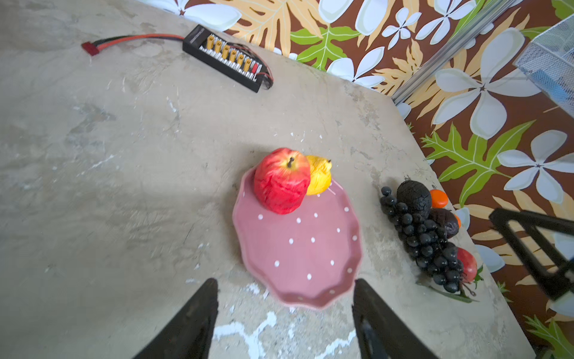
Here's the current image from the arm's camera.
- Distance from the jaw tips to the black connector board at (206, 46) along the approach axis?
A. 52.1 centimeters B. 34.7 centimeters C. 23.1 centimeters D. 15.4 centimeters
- B.
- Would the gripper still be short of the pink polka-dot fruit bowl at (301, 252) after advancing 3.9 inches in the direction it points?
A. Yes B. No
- A.
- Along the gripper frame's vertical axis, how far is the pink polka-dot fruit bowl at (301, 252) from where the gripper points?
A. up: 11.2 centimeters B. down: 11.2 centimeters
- B.
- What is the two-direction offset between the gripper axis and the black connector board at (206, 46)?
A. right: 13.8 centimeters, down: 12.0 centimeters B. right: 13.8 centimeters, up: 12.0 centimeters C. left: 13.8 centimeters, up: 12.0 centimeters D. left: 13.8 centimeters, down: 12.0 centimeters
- C.
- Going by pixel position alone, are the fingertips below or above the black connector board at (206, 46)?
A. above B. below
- B.
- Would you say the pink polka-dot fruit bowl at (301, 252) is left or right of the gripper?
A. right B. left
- A.
